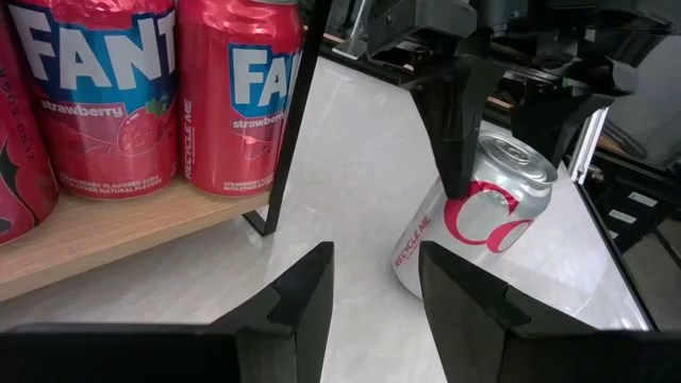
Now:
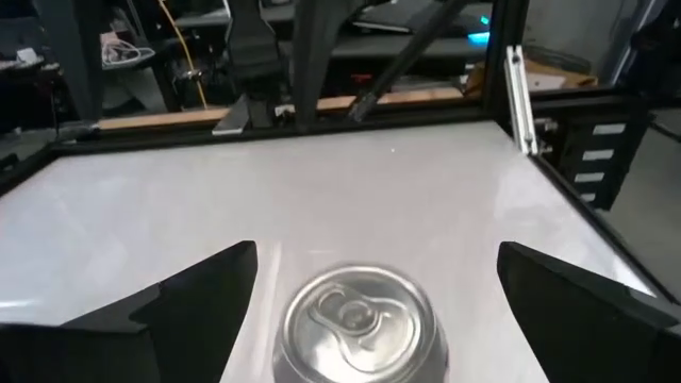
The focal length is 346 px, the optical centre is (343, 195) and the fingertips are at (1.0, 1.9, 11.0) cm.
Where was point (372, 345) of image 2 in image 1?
[523, 168]
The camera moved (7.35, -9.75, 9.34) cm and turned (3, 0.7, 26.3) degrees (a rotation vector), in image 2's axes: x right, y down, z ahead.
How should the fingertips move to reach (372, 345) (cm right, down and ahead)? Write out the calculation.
Same point in image 1: (523, 168)
Lens distortion: small
Corrected for the turn = (523, 168) rotated by (-3, -0.7, -26.3) degrees = (490, 111)
Disparity in y = 111 − 345 = -234 px
Pixels from centre = 111 − 195 = -84 px
Depth = (focal length × move down − pixels from centre × move ahead) / disparity = (346 × (-9.75) − (-84) × 9.34) / (-234) = (-3373.5 − (-784.56)) / (-234) = -2588.94 / (-234) = 11.1 cm
Right of the camera = (x − centre x) × depth / focal length = (372 − 343) × 11.1 / 346 = 0.9 cm
Down from the camera = (y − centre y) × depth / focal length = (345 − 195) × 11.1 / 346 = 4.8 cm
Offset = (right, down, depth) − fingertips = (0.9, 4.8, 11.1) − (1.0, 1.9, 11.0) = (-0.1, 2.9, 0.1) cm
If I closed now, would that point be between the fingertips? no
